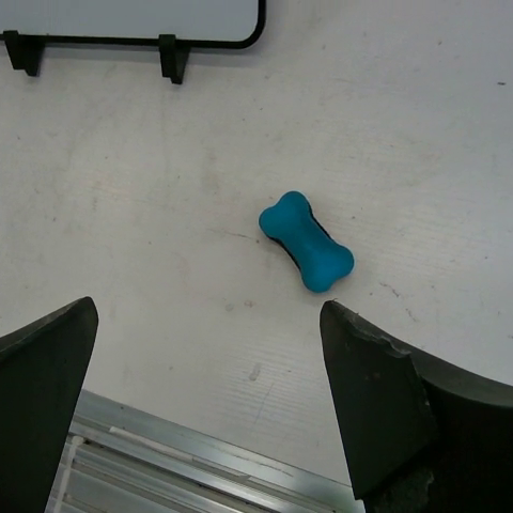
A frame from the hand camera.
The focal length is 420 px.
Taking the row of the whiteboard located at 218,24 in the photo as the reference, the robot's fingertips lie below it.
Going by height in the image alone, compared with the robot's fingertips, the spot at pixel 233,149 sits higher.
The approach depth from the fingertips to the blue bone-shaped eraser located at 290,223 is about 12.8 centimetres.
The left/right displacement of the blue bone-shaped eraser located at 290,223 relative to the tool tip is 5.2 centimetres to the right.
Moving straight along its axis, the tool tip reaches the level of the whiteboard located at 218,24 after 25.0 centimetres.
